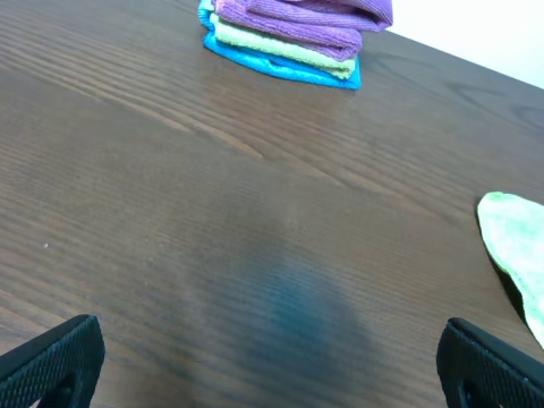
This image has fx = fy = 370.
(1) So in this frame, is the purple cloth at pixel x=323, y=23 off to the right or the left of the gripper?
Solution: right
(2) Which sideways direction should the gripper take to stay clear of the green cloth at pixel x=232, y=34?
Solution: right
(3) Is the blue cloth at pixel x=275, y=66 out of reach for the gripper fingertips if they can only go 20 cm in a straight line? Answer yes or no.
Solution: yes
